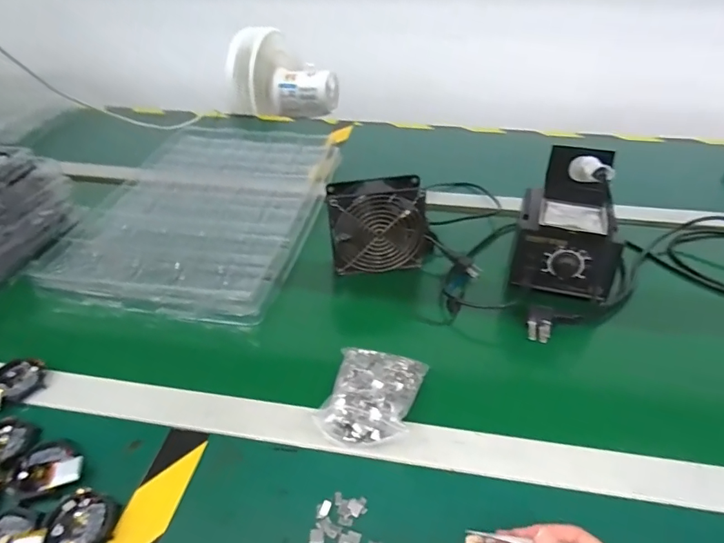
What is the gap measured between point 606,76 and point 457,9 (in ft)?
2.022

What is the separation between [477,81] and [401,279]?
58.64 inches

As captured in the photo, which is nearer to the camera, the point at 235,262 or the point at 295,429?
the point at 295,429

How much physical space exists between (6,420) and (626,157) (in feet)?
3.719

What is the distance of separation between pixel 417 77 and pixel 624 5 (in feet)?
2.486

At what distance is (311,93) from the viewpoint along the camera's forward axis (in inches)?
46.94

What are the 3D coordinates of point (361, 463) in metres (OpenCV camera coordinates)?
(0.000, 0.166, 0.405)

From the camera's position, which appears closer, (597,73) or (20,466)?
(20,466)

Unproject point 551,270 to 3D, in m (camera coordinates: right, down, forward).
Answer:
(0.230, -0.001, 0.569)

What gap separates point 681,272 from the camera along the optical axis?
0.639 m

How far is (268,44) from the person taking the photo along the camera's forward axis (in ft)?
3.915

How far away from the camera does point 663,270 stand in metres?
0.648

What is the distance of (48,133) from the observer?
3.512 feet

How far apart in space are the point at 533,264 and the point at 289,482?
0.369 m

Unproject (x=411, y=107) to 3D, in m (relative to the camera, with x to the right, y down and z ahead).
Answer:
(0.213, -0.710, 2.020)

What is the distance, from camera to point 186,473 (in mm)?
406

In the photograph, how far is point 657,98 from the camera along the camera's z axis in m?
1.571

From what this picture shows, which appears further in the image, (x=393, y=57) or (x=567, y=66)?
(x=393, y=57)

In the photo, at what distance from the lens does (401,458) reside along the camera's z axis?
1.326ft

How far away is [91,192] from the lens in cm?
75.5

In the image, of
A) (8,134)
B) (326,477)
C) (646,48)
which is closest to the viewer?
(326,477)

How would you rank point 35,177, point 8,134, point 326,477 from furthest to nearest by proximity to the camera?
1. point 8,134
2. point 35,177
3. point 326,477

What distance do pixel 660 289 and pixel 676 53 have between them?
1.220m
